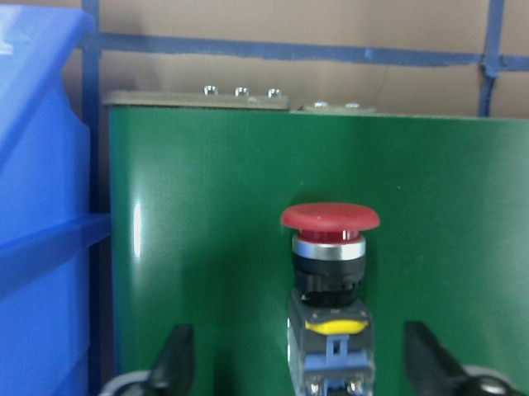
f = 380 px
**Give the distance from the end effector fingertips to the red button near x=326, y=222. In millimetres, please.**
50 millimetres

